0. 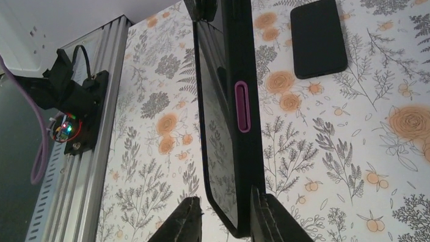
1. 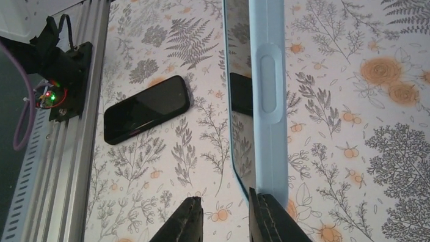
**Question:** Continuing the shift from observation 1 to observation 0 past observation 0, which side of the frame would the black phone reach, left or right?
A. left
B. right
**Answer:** B

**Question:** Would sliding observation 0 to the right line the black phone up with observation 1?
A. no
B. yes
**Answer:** A

